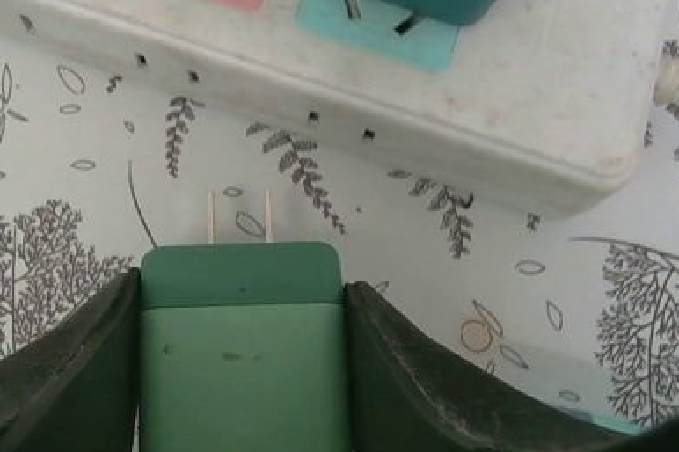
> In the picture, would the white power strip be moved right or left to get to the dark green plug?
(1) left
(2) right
1
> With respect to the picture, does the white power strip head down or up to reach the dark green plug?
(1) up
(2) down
2
